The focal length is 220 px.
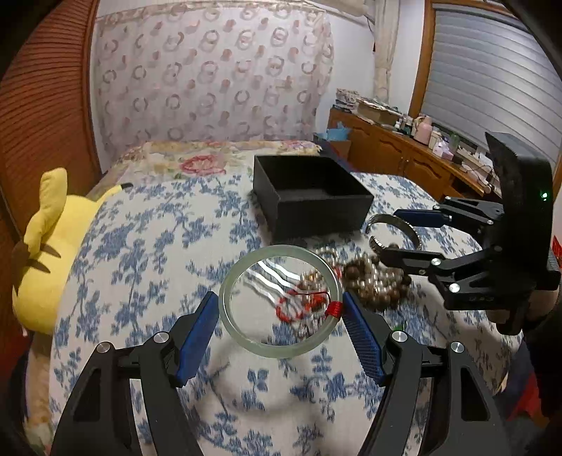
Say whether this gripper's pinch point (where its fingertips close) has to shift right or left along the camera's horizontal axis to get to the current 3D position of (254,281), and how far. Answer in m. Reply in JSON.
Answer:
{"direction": "left", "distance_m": 0.026}

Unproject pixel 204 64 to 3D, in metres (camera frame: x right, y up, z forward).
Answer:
(-0.675, 1.543, 1.359)

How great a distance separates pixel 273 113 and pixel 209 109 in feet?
2.055

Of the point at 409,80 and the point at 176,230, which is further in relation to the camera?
the point at 409,80

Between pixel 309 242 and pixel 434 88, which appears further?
pixel 434 88

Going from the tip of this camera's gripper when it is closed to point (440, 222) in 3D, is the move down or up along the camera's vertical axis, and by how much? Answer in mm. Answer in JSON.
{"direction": "up", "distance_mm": 51}

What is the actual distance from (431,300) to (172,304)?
285mm

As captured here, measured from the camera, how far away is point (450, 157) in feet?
3.638

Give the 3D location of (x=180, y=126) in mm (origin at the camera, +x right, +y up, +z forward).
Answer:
(-939, 1059, 1673)

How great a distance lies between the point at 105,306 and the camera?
15.5cm

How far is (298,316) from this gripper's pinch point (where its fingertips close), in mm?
66

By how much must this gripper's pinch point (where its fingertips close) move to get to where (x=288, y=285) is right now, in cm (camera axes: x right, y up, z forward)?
(0.8, -1.1, 7.9)

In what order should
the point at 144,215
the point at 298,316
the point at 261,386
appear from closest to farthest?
1. the point at 261,386
2. the point at 298,316
3. the point at 144,215

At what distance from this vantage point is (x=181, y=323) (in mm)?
83

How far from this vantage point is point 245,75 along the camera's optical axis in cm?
155.3

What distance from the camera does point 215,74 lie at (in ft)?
4.798

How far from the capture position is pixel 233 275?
13.5cm

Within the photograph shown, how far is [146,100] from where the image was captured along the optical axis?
1370mm

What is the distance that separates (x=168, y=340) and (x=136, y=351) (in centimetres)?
1.7

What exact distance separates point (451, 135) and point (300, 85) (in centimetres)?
146.7

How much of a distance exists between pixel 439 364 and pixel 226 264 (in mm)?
203

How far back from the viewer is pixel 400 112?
5.076ft

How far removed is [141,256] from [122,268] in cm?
2.8

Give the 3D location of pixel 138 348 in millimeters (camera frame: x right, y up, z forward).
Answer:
(-57, -44, 65)

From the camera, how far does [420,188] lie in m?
0.458

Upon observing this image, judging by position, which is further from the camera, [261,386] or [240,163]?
[240,163]

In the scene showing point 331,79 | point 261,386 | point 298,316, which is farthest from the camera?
point 331,79
